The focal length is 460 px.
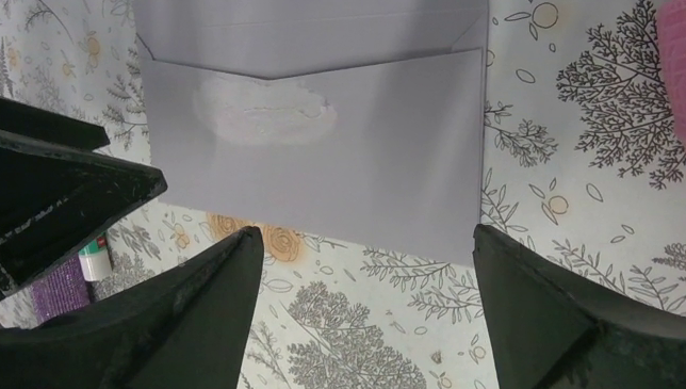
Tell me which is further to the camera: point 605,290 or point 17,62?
point 17,62

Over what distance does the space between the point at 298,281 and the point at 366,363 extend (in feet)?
0.196

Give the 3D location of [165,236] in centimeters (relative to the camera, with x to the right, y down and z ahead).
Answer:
(-12.4, 2.9, 33.2)

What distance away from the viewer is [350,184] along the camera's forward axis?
23.0 centimetres

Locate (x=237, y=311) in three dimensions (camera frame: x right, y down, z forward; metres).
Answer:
(-0.027, 0.030, 0.123)

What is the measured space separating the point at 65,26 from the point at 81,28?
20mm

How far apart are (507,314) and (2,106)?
0.946ft

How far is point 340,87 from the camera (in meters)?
0.217

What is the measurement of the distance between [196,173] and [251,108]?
0.068m

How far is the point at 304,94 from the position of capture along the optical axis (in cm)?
22.9

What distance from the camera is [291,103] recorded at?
23.6 centimetres

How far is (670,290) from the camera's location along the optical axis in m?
0.164

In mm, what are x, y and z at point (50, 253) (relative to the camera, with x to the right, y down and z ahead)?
(-127, 25, 208)

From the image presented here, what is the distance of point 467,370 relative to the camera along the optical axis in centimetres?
22.4

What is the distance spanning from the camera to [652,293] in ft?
0.549

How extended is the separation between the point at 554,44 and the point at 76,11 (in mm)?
310

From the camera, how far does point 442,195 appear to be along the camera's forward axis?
20.4 cm

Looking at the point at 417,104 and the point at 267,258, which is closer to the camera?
the point at 417,104

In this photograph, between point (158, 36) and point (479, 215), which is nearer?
point (479, 215)

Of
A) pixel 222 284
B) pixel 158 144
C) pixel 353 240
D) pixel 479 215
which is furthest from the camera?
pixel 158 144

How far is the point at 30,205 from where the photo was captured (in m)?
0.200

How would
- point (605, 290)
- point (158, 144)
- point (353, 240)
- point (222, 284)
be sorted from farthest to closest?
point (158, 144), point (353, 240), point (222, 284), point (605, 290)
